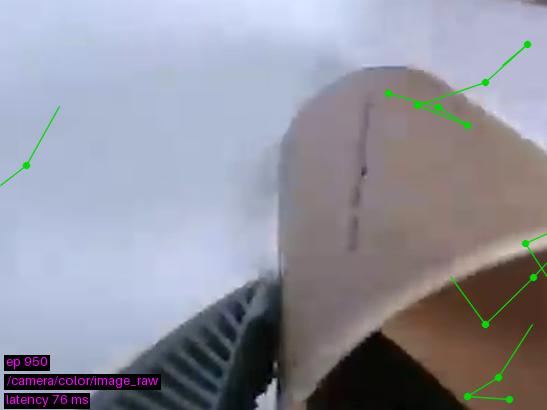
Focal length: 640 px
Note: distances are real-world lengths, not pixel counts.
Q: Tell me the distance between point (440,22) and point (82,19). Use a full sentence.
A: As the crow flies, point (440,22) to point (82,19) is 0.114 m.
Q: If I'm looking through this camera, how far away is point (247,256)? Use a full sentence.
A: From the viewpoint of this photo, point (247,256) is 0.237 m away.
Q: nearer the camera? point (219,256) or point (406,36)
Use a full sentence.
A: Of point (219,256) and point (406,36), the camera is closer to point (406,36).
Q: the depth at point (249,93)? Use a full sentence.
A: In this image, the depth of point (249,93) is roughly 0.214 m.
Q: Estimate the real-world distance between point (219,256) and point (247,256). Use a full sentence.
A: The estimated distance from point (247,256) to point (219,256) is 0.011 m.
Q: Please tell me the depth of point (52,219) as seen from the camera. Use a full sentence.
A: From the viewpoint of this photo, point (52,219) is 0.240 m away.
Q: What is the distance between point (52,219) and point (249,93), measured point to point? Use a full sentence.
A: Going straight from point (52,219) to point (249,93) covers 0.088 m.
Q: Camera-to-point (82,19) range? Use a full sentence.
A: The distance from the camera to point (82,19) comes out to 0.211 m.
